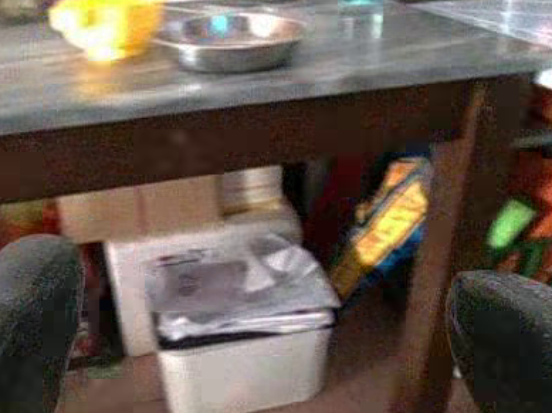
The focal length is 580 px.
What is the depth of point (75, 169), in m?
0.55
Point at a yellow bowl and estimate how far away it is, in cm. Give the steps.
Location: (112, 26)
Edges: (59, 31), (160, 21)
Size in the image = sqrt((160 - 59)^2 + (31 - 21)^2) = 101 px
Actual size ≈ 10.6 cm
Depth = focal length * actual size / size in the image = 580 * 10.6 / 101 = 60.9 cm
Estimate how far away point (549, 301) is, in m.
0.08
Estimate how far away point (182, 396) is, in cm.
105.8
